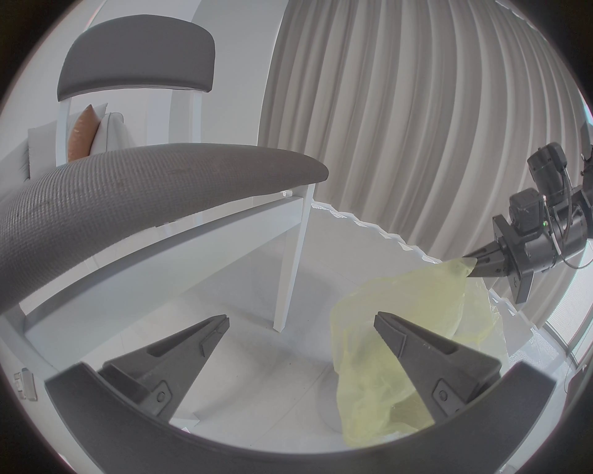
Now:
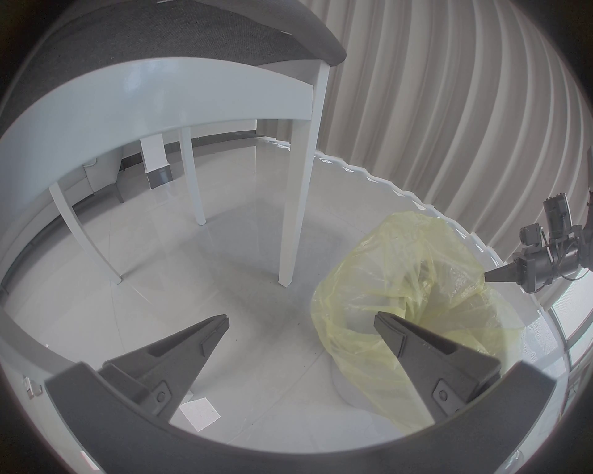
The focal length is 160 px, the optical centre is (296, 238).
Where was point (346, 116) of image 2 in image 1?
[336, 166]
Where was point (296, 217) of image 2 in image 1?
[288, 282]
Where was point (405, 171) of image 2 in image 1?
[390, 215]
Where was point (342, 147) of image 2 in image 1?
[332, 194]
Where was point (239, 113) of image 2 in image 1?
[253, 242]
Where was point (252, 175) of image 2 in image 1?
hidden
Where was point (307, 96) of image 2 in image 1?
[298, 206]
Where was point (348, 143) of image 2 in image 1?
[338, 191]
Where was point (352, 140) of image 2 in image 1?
[341, 188]
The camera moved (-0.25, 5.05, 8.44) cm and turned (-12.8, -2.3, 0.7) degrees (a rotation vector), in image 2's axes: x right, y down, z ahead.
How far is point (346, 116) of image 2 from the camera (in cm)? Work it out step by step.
In image 1: (336, 166)
Lens distortion: too large to triangulate
Depth by eye: about 105.6 cm
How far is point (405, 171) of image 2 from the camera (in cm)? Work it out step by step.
In image 1: (390, 215)
Lens distortion: too large to triangulate
Depth by eye: about 95.4 cm
